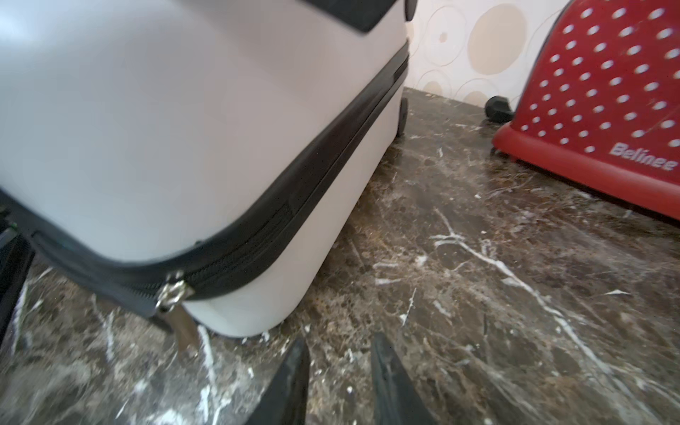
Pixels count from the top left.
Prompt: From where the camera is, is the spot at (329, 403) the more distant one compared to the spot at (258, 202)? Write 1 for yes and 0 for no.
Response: 1

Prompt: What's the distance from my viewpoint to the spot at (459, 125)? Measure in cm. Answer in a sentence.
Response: Along the camera's viewing axis, the spot at (459, 125) is 42.2cm out.

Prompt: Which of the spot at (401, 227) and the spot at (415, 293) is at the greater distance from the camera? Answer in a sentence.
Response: As for the spot at (401, 227) and the spot at (415, 293), the farther away is the spot at (401, 227).

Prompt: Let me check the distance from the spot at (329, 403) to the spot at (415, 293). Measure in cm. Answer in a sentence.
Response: The spot at (415, 293) lies at a distance from the spot at (329, 403) of about 10.3cm.

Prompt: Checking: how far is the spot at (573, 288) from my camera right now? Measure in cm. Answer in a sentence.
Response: The spot at (573, 288) sits 20.0cm from the camera.

